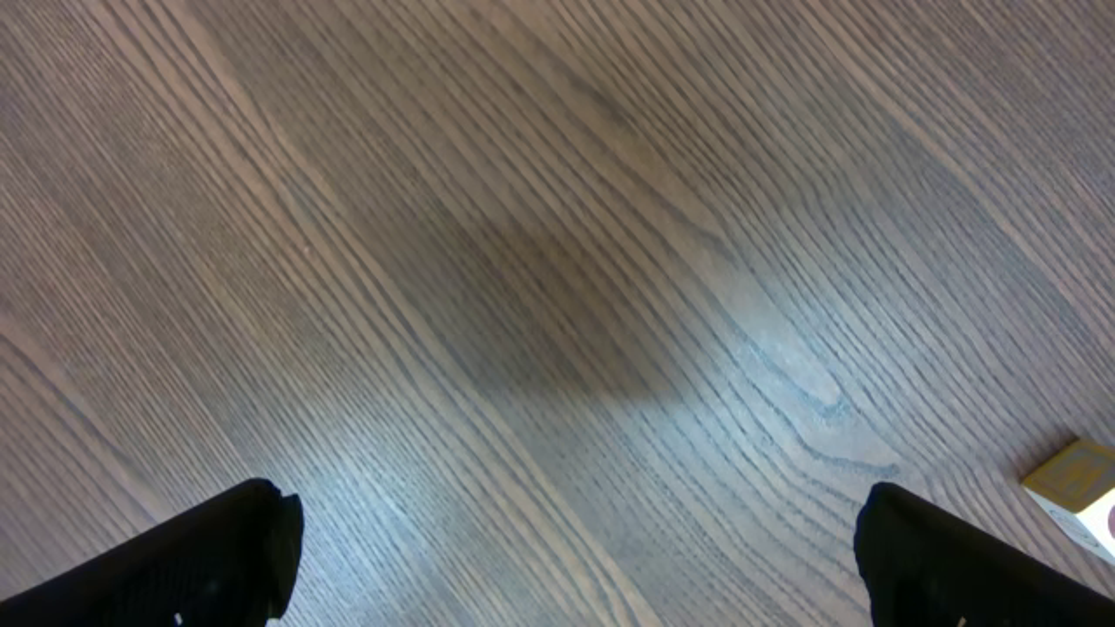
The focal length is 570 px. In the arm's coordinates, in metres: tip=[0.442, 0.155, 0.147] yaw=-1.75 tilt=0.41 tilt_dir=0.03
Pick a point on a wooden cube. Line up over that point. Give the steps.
Wooden cube: at (1070, 486)
Spot straight below the gripper: (586, 371)
Gap right in the picture ≈ 0.182 m
Gap up in the picture ≈ -0.035 m
Picture right, in the arm's axes = (cos(yaw), sin(yaw)) = (cos(-1.75), sin(-1.75)) = (-0.178, -0.984)
Picture up, in the arm's axes = (-sin(yaw), cos(yaw)) = (0.984, -0.178)
Move = gap right × picture right + gap up × picture up = 0.182 × (-0.178, -0.984) + (-0.035) × (0.984, -0.178) = (-0.067, -0.173) m
Goal = tip + move = (0.442, 0.155) + (-0.067, -0.173) = (0.375, -0.018) m
Distance to move = √((-0.067)² + (-0.173)²) = 0.186 m
Lined up to begin with (within 0.02 m)? 0.186 ≥ 0.02, so no
